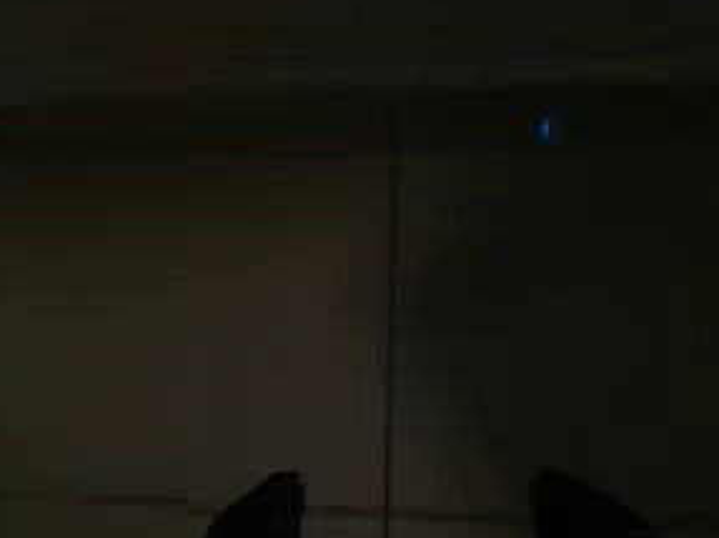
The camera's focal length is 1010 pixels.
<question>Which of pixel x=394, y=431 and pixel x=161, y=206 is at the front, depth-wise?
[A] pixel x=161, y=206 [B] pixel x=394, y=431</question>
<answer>[B] pixel x=394, y=431</answer>
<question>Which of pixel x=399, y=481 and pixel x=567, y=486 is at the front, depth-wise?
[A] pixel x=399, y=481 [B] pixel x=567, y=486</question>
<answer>[B] pixel x=567, y=486</answer>
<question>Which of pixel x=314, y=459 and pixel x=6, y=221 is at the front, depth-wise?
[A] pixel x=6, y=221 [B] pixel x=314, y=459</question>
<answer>[B] pixel x=314, y=459</answer>
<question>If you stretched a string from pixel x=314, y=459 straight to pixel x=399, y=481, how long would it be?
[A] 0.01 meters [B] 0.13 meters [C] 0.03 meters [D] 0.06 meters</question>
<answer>[D] 0.06 meters</answer>
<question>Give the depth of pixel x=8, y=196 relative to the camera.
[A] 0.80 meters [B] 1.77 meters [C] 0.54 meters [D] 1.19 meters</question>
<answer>[A] 0.80 meters</answer>
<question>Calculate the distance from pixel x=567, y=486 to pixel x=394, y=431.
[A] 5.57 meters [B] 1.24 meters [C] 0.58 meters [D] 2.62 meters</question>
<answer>[C] 0.58 meters</answer>
